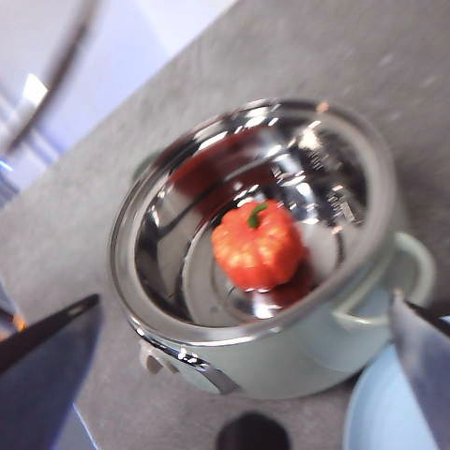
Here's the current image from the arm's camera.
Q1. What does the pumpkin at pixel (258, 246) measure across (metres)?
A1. 0.074m

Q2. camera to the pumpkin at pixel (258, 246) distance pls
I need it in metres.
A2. 0.348m

